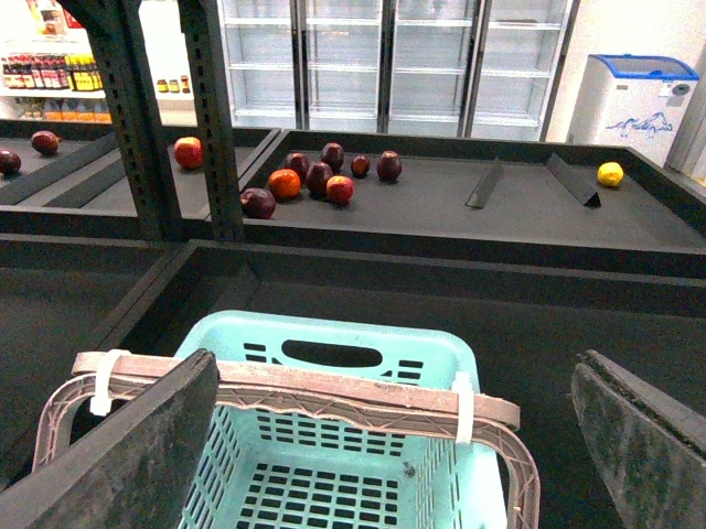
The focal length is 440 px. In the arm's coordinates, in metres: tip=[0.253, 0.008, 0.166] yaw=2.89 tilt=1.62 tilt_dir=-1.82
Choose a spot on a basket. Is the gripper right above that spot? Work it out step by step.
Basket: at (330, 332)
Going straight down, the gripper lands: below the picture
Gap right in the picture ≈ -0.028 m
Gap up in the picture ≈ 0.305 m
Picture right, in the arm's axes = (cos(yaw), sin(yaw)) = (cos(2.89), sin(2.89)) = (-0.969, 0.249)
Picture up, in the arm's axes = (-sin(yaw), cos(yaw)) = (-0.249, -0.969)
Move = gap right * picture right + gap up * picture up = -0.028 * (-0.969, 0.249) + 0.305 * (-0.249, -0.969) = (-0.049, -0.303) m
New position = tip + move = (0.253, 0.008) + (-0.049, -0.303) = (0.204, -0.295) m
Distance to move = sqrt((-0.049)^2 + (-0.303)^2) = 0.307 m
Lined up (within 0.02 m)? 0.307 >= 0.02, so no
